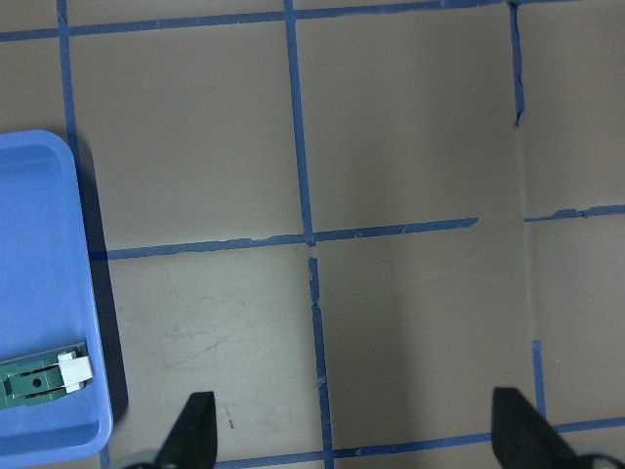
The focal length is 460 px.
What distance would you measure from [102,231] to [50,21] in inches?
8.36

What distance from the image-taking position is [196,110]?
46.4 centimetres

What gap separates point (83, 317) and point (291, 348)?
0.698 feet

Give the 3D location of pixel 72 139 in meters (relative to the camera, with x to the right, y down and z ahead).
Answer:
(-0.249, -0.096, 0.461)

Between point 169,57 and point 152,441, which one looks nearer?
point 169,57

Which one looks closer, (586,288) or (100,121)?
(100,121)

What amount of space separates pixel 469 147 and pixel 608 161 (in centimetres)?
15.5

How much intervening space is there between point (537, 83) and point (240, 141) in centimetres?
31.5

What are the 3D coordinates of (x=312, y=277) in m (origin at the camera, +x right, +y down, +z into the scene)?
(-0.008, 0.046, 0.488)

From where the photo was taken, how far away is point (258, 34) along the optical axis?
1.504ft

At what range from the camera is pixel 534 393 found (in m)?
0.52

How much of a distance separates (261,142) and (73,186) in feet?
0.62

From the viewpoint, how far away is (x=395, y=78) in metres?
0.47

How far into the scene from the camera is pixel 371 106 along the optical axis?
0.47 metres

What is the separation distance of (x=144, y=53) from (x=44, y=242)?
0.22 m

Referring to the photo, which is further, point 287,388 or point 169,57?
point 287,388

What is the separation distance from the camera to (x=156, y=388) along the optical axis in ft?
1.61

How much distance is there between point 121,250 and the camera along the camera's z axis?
475 mm

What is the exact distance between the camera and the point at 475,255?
494 mm

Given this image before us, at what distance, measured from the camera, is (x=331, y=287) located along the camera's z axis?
49.0 cm

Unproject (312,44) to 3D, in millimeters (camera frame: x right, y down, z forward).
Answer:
(-7, -192, 462)
